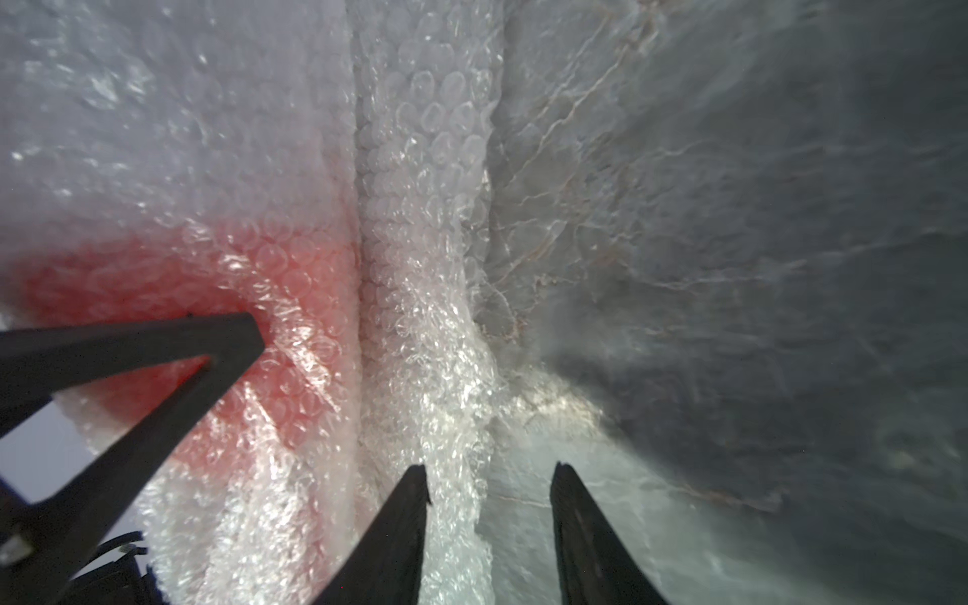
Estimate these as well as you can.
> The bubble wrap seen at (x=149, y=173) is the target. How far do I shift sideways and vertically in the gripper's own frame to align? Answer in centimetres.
The sideways and vertical offset from the gripper's axis to the bubble wrap seen at (x=149, y=173) is 8 cm to the left and 8 cm up.
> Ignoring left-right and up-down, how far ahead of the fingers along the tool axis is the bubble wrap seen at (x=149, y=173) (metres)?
The approach depth from the fingertips to the bubble wrap seen at (x=149, y=173) is about 0.02 m.
